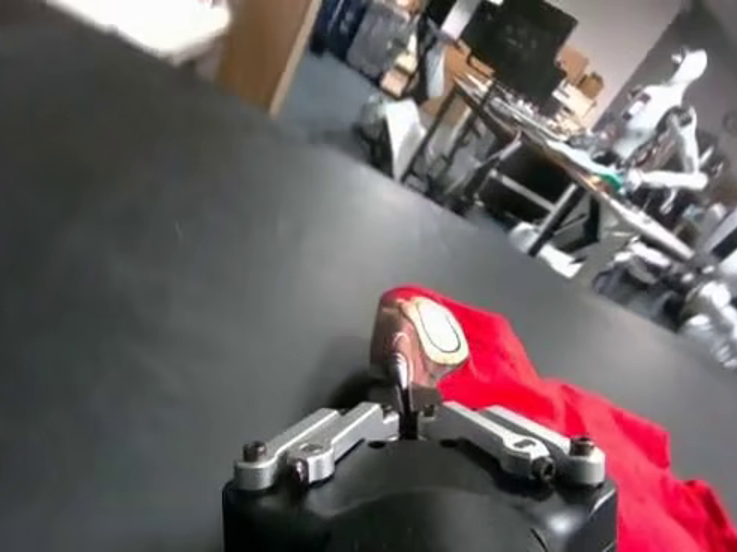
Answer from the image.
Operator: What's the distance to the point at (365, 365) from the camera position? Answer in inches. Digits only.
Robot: 11.5
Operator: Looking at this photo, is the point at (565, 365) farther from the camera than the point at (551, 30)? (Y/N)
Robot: N
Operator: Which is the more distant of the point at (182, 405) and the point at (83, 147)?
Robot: point at (83, 147)
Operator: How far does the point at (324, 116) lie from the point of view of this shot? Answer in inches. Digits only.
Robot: 142.0
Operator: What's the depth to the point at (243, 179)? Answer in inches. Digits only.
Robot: 15.6
